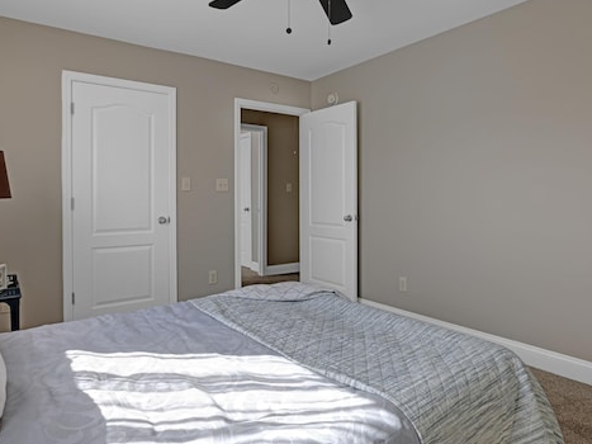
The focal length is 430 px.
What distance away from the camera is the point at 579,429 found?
209 cm

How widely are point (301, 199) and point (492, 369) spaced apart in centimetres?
347

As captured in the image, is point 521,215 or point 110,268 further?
point 110,268

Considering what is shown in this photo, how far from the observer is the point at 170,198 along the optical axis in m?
3.86

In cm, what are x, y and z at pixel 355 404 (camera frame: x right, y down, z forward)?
(16, 47, 112)

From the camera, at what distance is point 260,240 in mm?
6218

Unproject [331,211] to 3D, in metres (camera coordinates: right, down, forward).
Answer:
(0.37, -0.11, 4.34)

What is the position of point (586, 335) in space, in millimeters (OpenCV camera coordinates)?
(1802, 702, 2609)

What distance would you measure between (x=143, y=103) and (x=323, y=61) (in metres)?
1.72

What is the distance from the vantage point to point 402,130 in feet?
12.2

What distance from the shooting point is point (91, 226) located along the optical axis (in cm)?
352

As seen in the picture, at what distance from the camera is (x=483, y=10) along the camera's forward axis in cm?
295

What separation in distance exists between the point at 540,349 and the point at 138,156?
342 cm

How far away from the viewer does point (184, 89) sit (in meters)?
3.90

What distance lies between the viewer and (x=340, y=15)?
2.36m

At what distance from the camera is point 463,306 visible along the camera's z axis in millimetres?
3304

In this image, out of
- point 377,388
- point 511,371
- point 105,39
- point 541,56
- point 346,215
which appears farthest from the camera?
point 346,215

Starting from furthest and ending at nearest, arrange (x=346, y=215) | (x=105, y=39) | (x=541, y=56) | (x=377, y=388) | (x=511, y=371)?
(x=346, y=215) → (x=105, y=39) → (x=541, y=56) → (x=511, y=371) → (x=377, y=388)

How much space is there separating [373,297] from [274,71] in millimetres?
2508

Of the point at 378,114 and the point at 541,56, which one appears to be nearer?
the point at 541,56

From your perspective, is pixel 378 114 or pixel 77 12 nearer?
pixel 77 12

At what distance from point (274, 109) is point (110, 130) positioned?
166 centimetres

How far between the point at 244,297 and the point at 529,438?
136 centimetres
